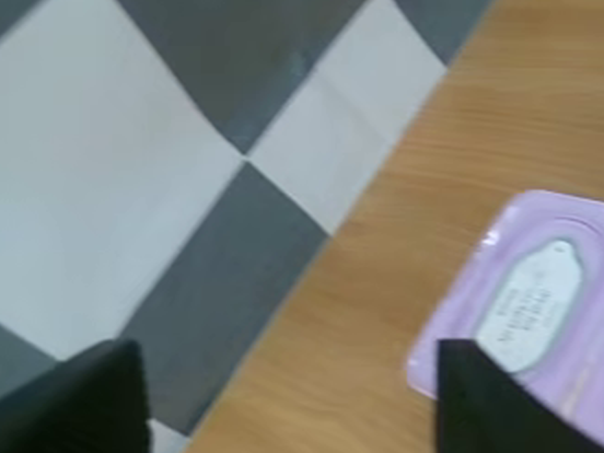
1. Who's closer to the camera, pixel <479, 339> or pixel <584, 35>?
pixel <479, 339>
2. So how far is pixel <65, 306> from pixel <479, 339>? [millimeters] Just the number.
214
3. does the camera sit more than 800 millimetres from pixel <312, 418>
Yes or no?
no
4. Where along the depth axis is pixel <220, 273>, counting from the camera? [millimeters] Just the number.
437
